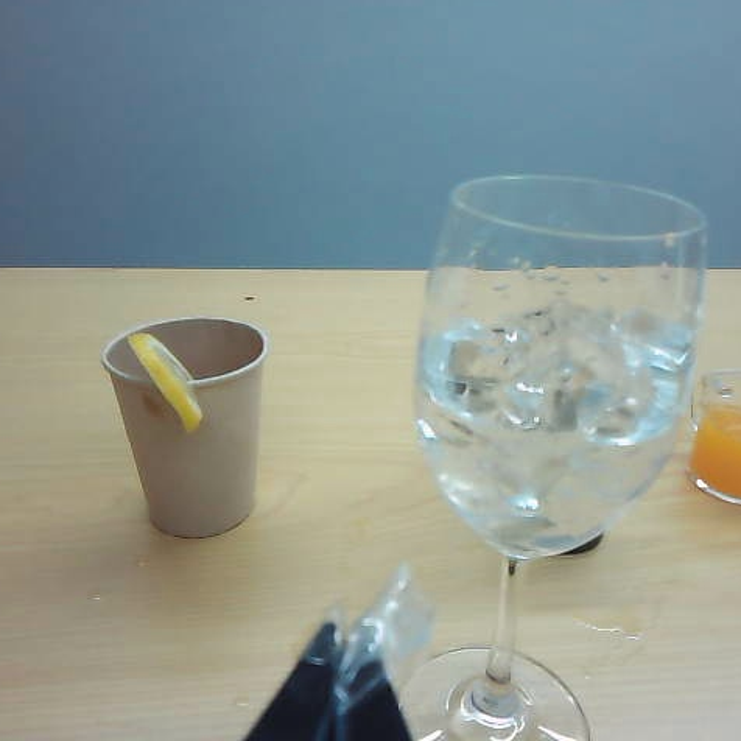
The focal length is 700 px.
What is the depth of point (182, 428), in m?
0.314
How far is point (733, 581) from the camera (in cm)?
35.0
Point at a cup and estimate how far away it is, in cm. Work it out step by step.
Pixel: (196, 475)
Edges: (184, 318), (184, 536)
Size in pixels = 536 - 318 = 218 px
Actual size ≈ 11.0 cm
Distance = focal length * actual size / size in pixels = 700 * 11.0 / 218 = 35.3 cm
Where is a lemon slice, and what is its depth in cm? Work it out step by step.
Pixel: (172, 379)
Edges: (140, 332), (200, 421)
Size in pixels = sqrt((200 - 140)^2 + (421 - 332)^2) = 107 px
Actual size ≈ 4.5 cm
Distance = focal length * actual size / size in pixels = 700 * 4.5 / 107 = 29.4 cm
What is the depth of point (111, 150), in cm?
155.0
